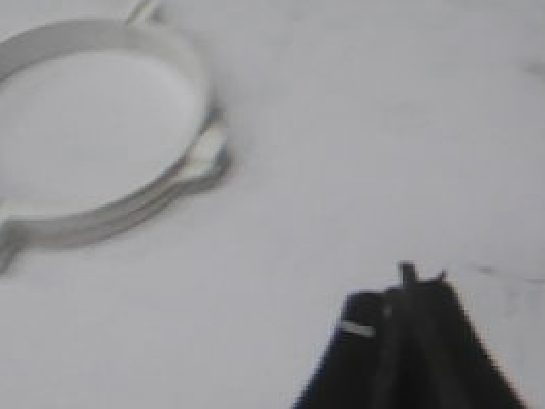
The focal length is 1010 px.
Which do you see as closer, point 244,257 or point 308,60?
point 244,257

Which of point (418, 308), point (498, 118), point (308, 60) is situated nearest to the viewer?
point (418, 308)

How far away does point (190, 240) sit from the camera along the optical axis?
0.442m

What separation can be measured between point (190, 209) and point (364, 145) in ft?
0.274

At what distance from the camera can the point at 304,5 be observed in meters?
0.529

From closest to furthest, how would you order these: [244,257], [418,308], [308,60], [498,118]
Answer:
1. [418,308]
2. [244,257]
3. [498,118]
4. [308,60]

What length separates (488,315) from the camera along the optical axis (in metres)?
0.407

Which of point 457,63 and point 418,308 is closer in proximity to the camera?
point 418,308

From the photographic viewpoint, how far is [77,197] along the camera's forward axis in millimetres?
459

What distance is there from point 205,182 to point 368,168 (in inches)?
2.87

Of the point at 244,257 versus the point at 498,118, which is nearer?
the point at 244,257

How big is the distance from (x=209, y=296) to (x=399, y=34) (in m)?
0.175

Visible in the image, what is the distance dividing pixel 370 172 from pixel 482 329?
9.2 centimetres

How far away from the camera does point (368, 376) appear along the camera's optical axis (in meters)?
0.093

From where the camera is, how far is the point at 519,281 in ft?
1.362

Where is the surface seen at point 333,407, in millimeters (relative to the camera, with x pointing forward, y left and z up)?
(88, -5, -17)

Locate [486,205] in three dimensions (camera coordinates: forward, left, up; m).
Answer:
(0.441, -0.093, -0.001)

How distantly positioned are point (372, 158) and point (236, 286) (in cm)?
8.8

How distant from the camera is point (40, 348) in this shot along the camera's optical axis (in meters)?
0.415

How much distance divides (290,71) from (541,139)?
128mm

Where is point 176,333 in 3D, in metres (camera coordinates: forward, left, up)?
(0.414, 0.037, -0.050)

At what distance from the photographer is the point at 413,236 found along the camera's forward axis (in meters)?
0.433

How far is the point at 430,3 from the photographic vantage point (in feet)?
1.714
